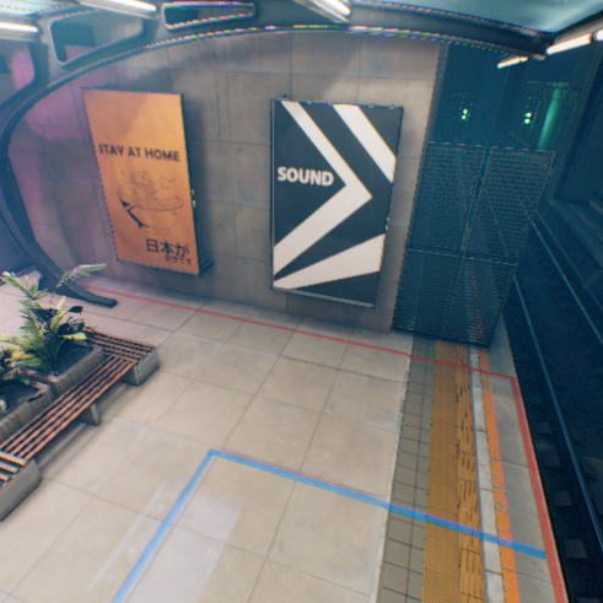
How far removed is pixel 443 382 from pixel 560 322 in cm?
779

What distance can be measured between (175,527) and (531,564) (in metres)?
5.30

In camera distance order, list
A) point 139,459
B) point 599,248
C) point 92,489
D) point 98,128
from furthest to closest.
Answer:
point 599,248
point 98,128
point 139,459
point 92,489

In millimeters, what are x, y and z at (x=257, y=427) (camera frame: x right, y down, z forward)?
(-860, 2495, 7689)

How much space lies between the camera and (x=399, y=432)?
7.73 meters

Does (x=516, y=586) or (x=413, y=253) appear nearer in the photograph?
(x=516, y=586)

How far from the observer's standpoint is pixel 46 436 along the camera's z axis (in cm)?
663

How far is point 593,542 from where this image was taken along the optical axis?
7025mm

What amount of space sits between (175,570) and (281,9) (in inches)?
350

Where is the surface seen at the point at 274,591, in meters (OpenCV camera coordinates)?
(-0.36, 3.91, 5.24)

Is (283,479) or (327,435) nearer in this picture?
(283,479)

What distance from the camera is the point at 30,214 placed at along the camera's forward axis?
12891 millimetres

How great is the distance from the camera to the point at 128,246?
1109cm

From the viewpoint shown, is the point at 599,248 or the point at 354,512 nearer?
the point at 354,512

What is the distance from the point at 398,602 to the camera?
17.0ft

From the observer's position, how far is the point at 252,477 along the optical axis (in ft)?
22.1

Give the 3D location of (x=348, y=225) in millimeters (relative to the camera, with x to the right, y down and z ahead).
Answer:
(1051, -1687, 8797)

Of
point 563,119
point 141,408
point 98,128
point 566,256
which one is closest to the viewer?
point 141,408

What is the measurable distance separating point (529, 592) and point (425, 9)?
31.7 ft

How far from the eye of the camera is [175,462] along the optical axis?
6950mm

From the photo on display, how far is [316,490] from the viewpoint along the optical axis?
6.55m

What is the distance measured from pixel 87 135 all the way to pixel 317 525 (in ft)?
36.5

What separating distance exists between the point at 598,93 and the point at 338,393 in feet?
77.4
